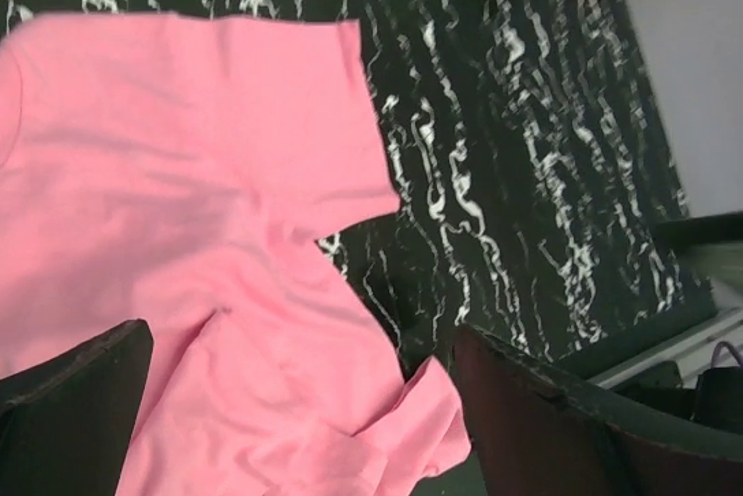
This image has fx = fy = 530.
Along the viewing direction, how far away is the pink shirt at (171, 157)?
(1) 39.7 centimetres
(2) 24.2 centimetres
=> 1
left or right of the gripper, the pink shirt?
(1) left
(2) right
=> 1
